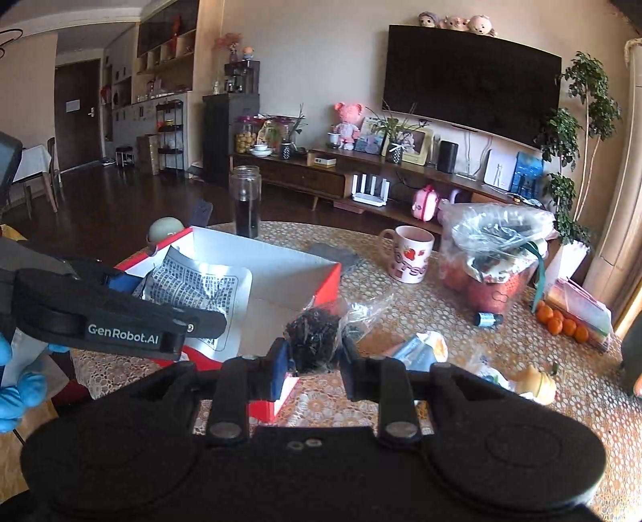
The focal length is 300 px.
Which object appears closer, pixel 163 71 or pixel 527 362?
pixel 527 362

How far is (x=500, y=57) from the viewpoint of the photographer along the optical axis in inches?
47.06

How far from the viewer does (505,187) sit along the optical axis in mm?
1618

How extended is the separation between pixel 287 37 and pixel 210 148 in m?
1.26

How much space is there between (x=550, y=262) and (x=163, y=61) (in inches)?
166.96

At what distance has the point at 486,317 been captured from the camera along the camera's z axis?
0.46m

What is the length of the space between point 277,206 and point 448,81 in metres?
1.54

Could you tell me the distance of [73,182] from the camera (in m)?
3.14

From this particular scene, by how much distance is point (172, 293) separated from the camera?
18.7cm

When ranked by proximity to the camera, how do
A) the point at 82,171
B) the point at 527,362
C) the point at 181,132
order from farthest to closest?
the point at 82,171, the point at 181,132, the point at 527,362

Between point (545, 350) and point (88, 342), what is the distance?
0.62 metres

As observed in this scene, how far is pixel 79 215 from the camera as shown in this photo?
6.907 feet

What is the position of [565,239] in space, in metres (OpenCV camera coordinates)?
(1.389, -0.195, 1.214)

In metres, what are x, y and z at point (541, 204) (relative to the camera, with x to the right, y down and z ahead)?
(1.394, -0.429, 1.417)

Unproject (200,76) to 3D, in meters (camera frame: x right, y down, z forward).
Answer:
(-1.167, -2.011, 2.403)

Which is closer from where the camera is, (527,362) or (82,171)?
(527,362)

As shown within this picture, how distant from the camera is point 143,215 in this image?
210.7 cm

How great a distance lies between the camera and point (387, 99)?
1775 millimetres

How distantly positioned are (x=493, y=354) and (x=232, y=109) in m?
2.60

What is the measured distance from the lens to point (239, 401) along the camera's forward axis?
68 mm

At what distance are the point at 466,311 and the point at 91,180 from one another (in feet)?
14.49

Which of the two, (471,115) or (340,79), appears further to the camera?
(340,79)

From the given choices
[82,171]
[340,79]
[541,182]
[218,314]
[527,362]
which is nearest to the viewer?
[218,314]
